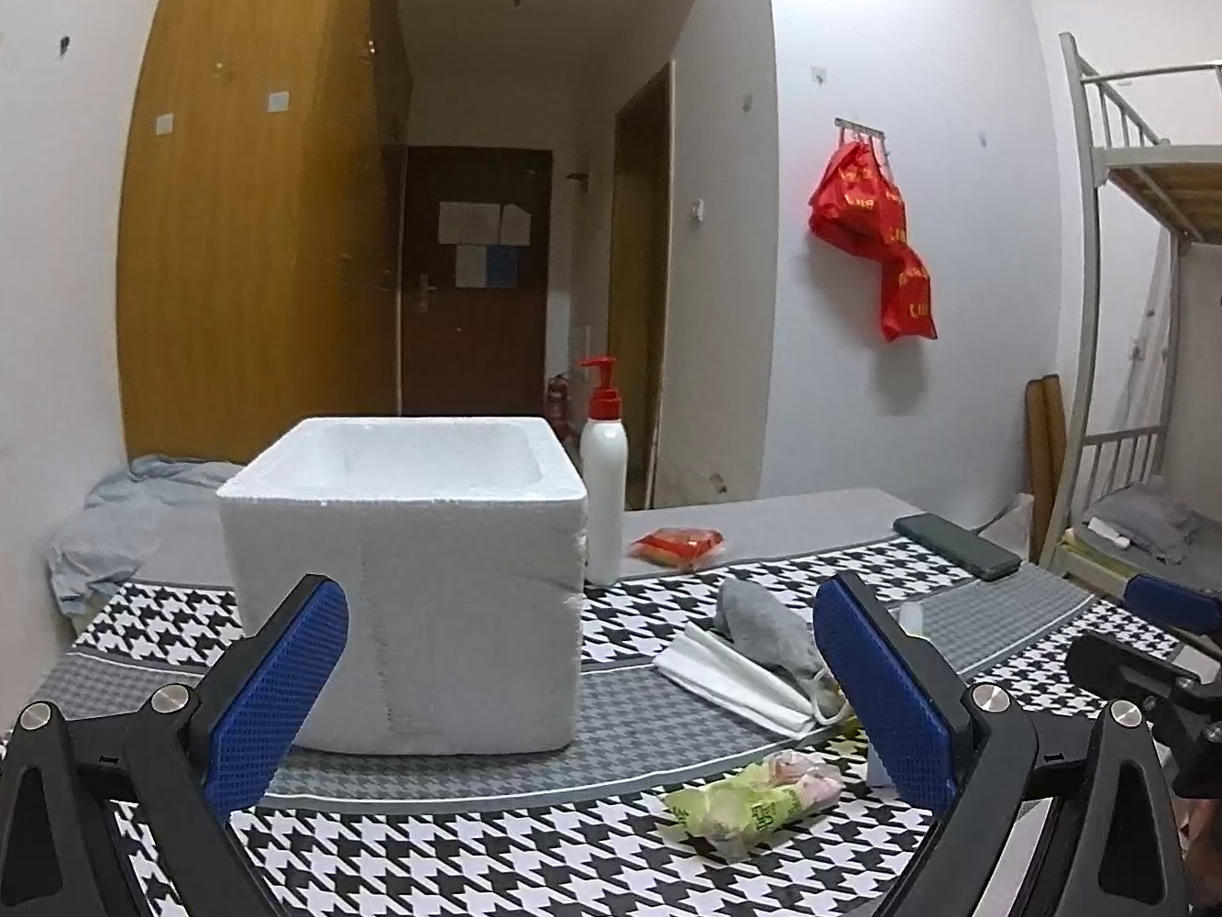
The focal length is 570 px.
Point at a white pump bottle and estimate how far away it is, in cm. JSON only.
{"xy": [601, 498], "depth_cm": 47.1}
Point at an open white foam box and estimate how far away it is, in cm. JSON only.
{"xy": [401, 582], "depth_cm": 24.3}
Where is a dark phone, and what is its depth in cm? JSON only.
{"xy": [954, 545], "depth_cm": 52.0}
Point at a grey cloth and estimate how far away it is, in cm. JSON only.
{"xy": [763, 632], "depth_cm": 35.1}
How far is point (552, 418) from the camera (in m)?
3.925
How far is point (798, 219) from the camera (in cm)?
143.0
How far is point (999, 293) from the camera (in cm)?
166.6
